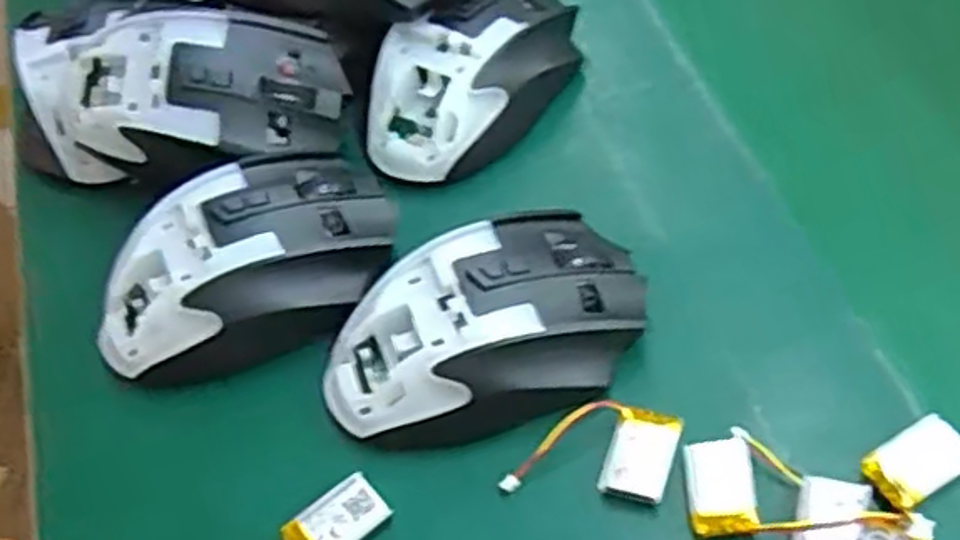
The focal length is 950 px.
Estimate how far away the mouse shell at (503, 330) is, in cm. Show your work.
Edges: (321, 389), (642, 278)
Real size ≈ 12.1 cm
Size in the image = √((642 − 321)² + (389 − 278)²) = 340 px
Distance = focal length × real size ÷ size in the image = 950 × 12.1 ÷ 340 = 33.8 cm
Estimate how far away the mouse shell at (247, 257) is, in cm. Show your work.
Edges: (96, 335), (395, 212)
Real size ≈ 12.4 cm
Size in the image = √((395 − 96)² + (335 − 212)²) = 323 px
Distance = focal length × real size ÷ size in the image = 950 × 12.4 ÷ 323 = 36.5 cm
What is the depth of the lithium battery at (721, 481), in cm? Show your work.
Edges: (714, 440), (726, 537)
Real size ≈ 3.2 cm
Size in the image = √((726 − 714)² + (537 − 440)²) = 98 px
Distance = focal length × real size ÷ size in the image = 950 × 3.2 ÷ 98 = 31.0 cm
